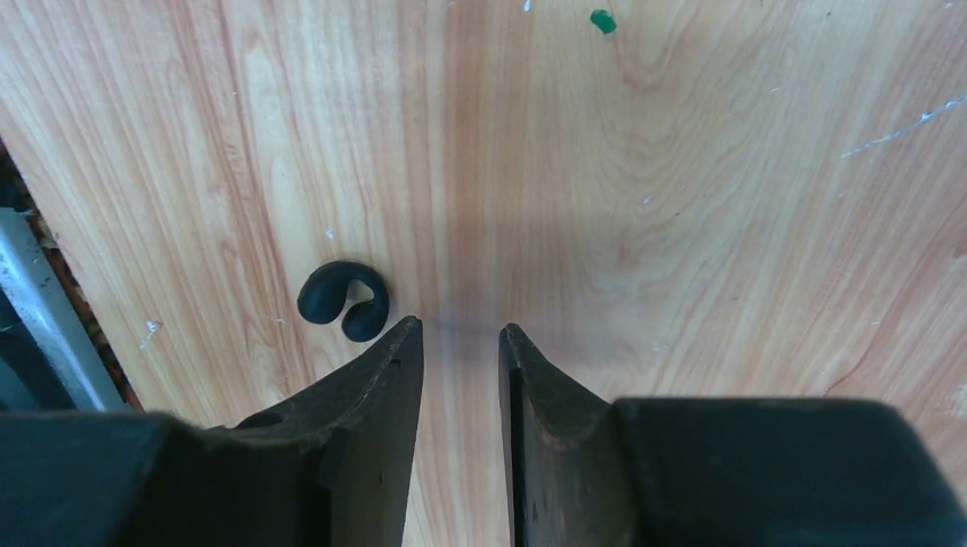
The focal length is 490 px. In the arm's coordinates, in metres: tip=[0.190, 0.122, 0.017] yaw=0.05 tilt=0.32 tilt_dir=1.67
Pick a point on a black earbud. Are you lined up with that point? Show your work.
Black earbud: pixel (324, 291)
Where the gripper would land: (460, 318)
Gap right in the image ≈ -0.038 m
Gap up in the image ≈ 0.015 m
Image right, in the arm's axes = (cos(yaw), sin(yaw)) = (cos(0.05), sin(0.05)) = (0.999, 0.050)
Image up, in the arm's axes = (-sin(yaw), cos(yaw)) = (-0.050, 0.999)
Move = gap right * image right + gap up * image up = -0.038 * (0.999, 0.050) + 0.015 * (-0.050, 0.999) = (-0.039, 0.013) m
Target = tip + move = (0.190, 0.122) + (-0.039, 0.013) = (0.151, 0.135) m
Length of the move = sqrt((-0.039)^2 + 0.013^2) = 0.041 m
Lined up (within 0.02 m)? 0.041 >= 0.02, so no
